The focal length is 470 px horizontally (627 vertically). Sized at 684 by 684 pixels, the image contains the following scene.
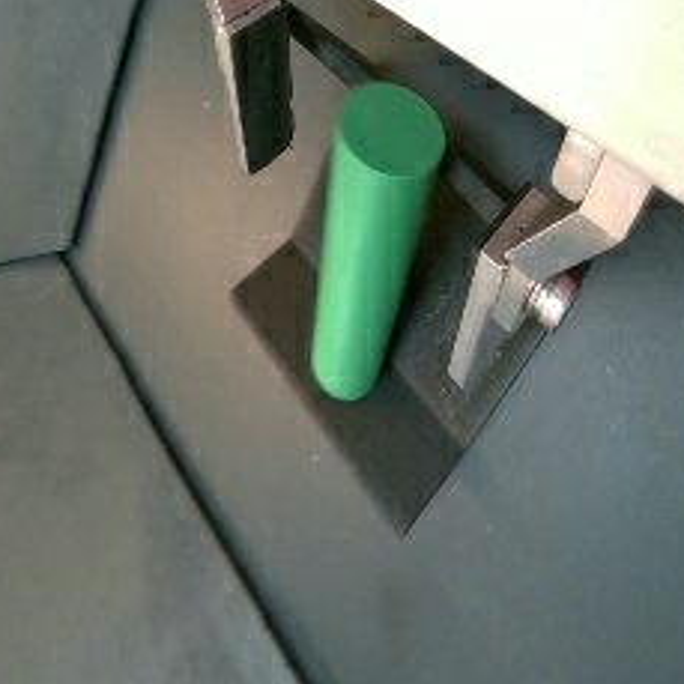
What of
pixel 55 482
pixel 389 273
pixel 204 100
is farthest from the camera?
pixel 55 482

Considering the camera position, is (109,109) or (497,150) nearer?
(497,150)

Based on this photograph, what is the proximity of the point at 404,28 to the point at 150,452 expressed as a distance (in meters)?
0.25

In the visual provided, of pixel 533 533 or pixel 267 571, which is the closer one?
pixel 533 533

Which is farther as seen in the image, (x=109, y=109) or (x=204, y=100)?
(x=109, y=109)

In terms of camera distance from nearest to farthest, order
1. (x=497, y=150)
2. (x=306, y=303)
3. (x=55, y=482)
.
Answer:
(x=497, y=150), (x=306, y=303), (x=55, y=482)

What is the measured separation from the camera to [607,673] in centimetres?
19.3

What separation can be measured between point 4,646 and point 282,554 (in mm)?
171

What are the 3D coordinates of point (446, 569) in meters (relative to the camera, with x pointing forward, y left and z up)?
(0.226, -0.050, -0.082)

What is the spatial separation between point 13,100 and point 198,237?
0.16 meters

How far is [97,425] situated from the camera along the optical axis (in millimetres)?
321

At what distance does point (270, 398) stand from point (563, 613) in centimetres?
16.6

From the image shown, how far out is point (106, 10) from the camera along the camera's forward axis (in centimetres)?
29.3

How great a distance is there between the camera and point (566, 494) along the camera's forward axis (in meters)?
0.20

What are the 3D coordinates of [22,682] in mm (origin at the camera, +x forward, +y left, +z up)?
(270, 186, -149)

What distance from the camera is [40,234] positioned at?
35.6 centimetres

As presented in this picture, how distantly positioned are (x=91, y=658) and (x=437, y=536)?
212mm

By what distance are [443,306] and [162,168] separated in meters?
0.20

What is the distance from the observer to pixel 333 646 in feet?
0.87

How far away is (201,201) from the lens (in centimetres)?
28.8

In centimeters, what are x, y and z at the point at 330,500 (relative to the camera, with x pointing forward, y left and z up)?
(25.8, 0.7, -6.5)

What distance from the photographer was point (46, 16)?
0.957 ft

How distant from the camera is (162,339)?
1.046ft
